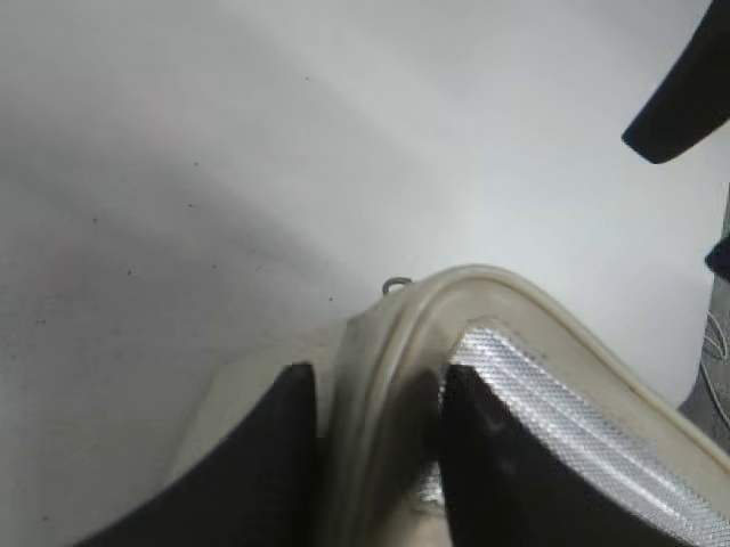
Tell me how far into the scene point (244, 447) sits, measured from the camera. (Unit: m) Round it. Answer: About 0.08 metres
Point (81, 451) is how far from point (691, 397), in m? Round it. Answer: About 0.35 metres
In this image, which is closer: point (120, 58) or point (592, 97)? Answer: Point (120, 58)
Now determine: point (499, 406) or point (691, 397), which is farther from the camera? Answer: Point (691, 397)
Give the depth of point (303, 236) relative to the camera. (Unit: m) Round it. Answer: About 0.27 metres
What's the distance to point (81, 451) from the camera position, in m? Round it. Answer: About 0.21 metres
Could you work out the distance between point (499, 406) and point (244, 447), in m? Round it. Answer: About 0.04 metres
